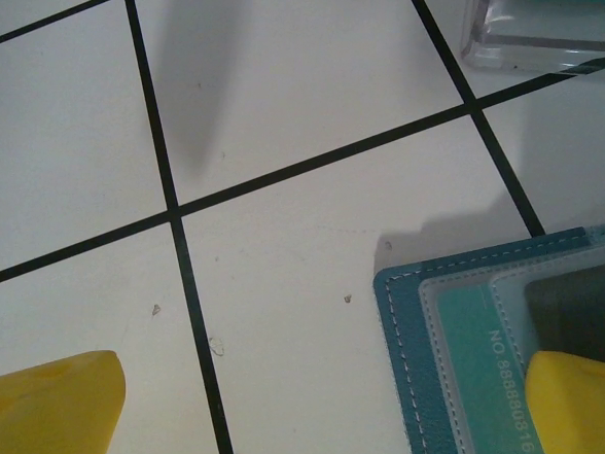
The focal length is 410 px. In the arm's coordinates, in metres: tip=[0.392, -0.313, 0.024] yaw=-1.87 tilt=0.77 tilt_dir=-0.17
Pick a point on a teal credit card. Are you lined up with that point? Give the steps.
Teal credit card: pixel (479, 356)
Where the gripper would land, going straight down: (330, 370)
Error right in the picture ≈ 0.039 m
Error up in the picture ≈ 0.004 m
Picture right, in the arm's axes = (cos(yaw), sin(yaw)) = (cos(-1.87), sin(-1.87)) = (-0.295, -0.956)
Picture up, in the arm's axes = (-sin(yaw), cos(yaw)) = (0.956, -0.295)
Move = error right × picture right + error up × picture up = 0.039 × (-0.295, -0.956) + 0.004 × (0.956, -0.295) = (-0.008, -0.038) m
Goal = tip + move = (0.392, -0.313) + (-0.008, -0.038) = (0.384, -0.351) m
Length of the move = √((-0.008)² + (-0.038)²) = 0.039 m
Lined up (within 0.02 m)? 0.039 ≥ 0.02, so no
